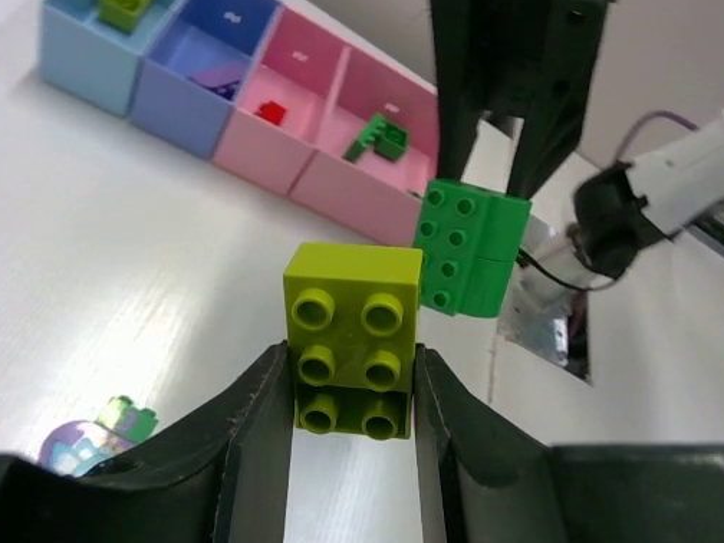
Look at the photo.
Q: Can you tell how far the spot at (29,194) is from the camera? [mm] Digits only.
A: 414
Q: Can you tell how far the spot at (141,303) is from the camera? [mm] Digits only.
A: 413
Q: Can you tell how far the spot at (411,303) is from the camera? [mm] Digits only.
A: 129
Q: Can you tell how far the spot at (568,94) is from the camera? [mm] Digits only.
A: 266
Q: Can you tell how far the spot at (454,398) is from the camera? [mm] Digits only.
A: 103
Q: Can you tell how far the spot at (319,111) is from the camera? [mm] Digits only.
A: 611
